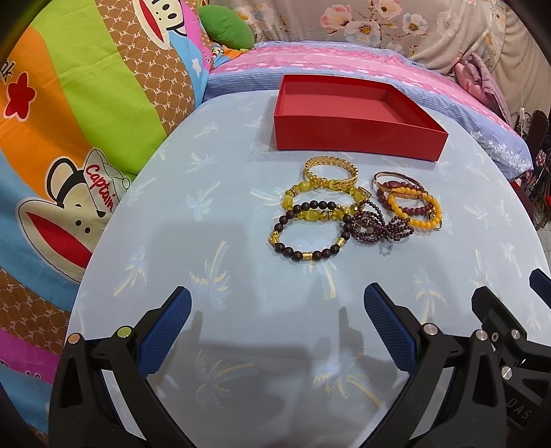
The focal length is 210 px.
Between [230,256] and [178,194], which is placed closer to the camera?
[230,256]

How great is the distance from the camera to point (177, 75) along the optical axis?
327mm

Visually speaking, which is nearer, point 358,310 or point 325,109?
point 358,310

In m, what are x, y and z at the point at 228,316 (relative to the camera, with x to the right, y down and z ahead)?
(-0.035, 0.068, 0.143)

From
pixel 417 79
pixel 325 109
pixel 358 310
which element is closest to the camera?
pixel 358 310

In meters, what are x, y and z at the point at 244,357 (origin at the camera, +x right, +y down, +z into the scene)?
(-0.021, 0.092, 0.124)

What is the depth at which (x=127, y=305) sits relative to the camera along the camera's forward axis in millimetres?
147

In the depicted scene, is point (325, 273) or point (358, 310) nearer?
point (358, 310)

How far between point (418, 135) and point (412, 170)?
0.047m

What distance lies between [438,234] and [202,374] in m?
0.243

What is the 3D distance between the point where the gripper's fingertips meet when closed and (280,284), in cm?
2.9

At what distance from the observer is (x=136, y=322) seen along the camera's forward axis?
137mm

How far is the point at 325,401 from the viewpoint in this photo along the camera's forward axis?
10.0 centimetres

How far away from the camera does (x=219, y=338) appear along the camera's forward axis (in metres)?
0.133

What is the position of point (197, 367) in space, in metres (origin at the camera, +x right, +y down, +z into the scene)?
(-0.056, 0.103, 0.119)

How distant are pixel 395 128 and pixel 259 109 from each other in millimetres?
250

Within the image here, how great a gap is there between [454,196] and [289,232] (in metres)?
0.221

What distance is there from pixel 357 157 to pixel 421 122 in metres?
0.160

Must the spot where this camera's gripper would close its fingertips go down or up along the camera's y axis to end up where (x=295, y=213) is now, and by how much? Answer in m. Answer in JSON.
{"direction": "up", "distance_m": 0.044}

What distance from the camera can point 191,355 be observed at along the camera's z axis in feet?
0.409

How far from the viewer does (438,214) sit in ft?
0.560

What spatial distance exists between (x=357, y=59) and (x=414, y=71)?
0.317m

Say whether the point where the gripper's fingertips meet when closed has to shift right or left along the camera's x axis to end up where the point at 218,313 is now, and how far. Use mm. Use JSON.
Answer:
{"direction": "left", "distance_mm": 43}

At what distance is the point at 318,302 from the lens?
0.479 ft

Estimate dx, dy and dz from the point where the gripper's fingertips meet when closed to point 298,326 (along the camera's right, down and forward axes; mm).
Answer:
(16, 37, 6)

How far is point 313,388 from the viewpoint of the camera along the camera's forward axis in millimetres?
107

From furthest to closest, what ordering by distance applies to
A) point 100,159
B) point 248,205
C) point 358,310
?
point 100,159 → point 248,205 → point 358,310
